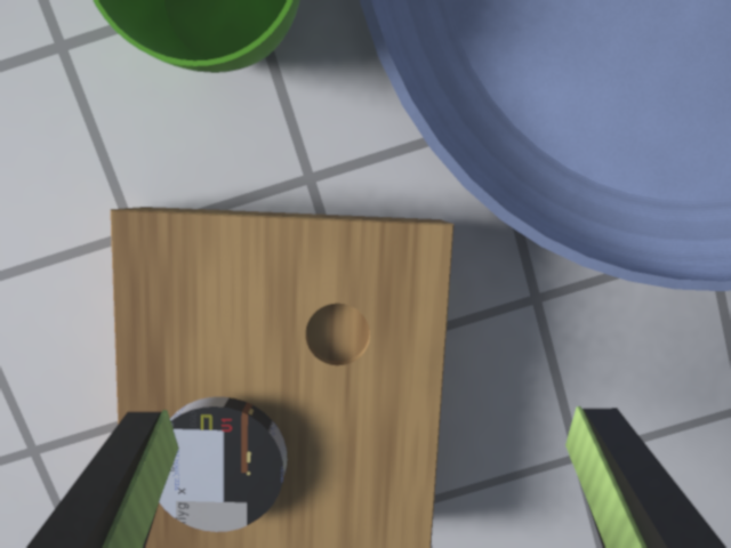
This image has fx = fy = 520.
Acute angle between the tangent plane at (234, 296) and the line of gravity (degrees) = 90
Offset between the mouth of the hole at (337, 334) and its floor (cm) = 0.4
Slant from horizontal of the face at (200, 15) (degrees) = 0
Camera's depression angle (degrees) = 81
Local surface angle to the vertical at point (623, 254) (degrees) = 51
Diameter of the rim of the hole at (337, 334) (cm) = 1.8
